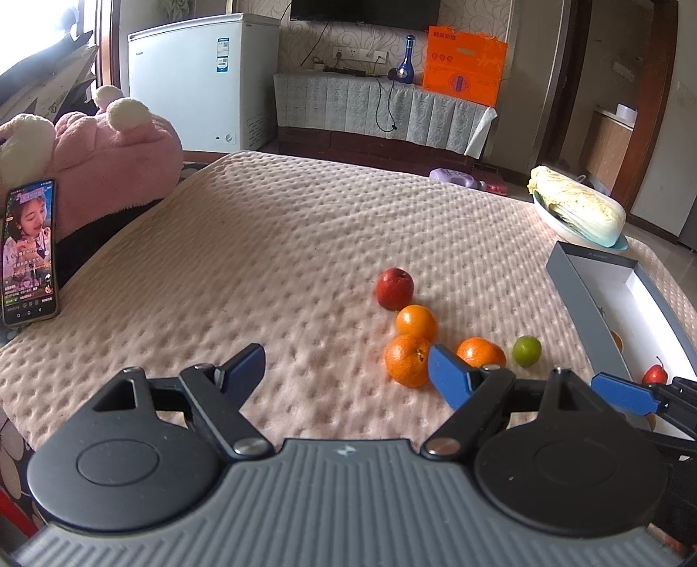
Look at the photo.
- For this image, determine the depth of the pink plush toy near (109, 162).
A. 29.3 centimetres
B. 7.9 centimetres
C. 19.0 centimetres
D. 12.3 centimetres
- A.
- For this image, determine the depth of the beige dimpled quilt near (283, 244).
A. 51.2 centimetres
B. 16.0 centimetres
C. 23.6 centimetres
D. 34.8 centimetres
- D.
- For this image, determine the depth of the dark red apple near (395, 288).
A. 49.4 centimetres
B. 15.2 centimetres
C. 27.4 centimetres
D. 89.2 centimetres
- C.
- Hey, how wide's the dark red apple near (395, 288)?
A. 2.4 centimetres
B. 7.2 centimetres
C. 5.0 centimetres
D. 3.4 centimetres
- D.
